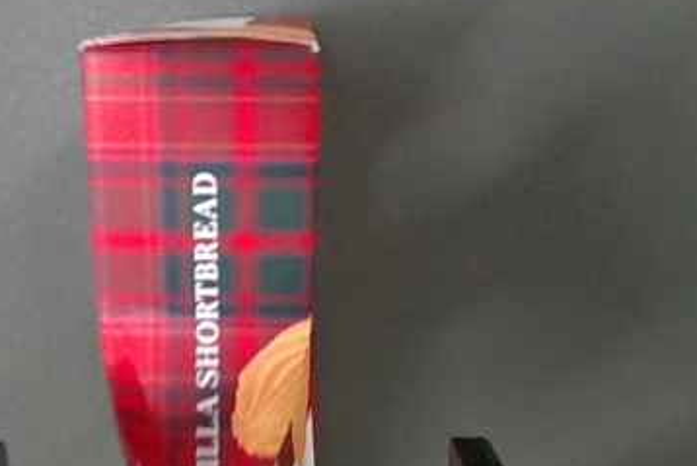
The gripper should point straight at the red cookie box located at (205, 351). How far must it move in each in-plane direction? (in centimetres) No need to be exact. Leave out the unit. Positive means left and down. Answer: (+0, -3)
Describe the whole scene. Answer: A red tartan box with white lettering that includes the word SHORTBREAD stands out against a plain grey surface. Its side also shows a picture of something golden-tan, and the bottom of the box is cut off by the frame. Small dark parts, likely the gripper's, poke in at the bottom edge.
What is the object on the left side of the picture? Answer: A tartan shortbread box
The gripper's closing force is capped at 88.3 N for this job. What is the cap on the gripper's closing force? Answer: 88.3 N
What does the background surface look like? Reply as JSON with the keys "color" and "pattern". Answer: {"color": "grey", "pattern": "plain"}
